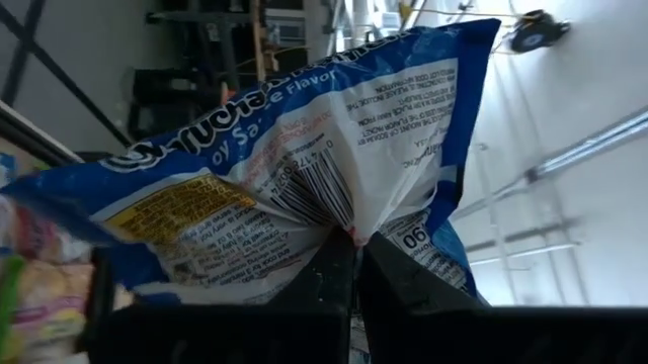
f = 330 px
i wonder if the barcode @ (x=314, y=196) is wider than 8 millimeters yes
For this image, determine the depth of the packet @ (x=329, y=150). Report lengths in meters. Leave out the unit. 0.102
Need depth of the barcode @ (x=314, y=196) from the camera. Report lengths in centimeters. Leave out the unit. 10.3
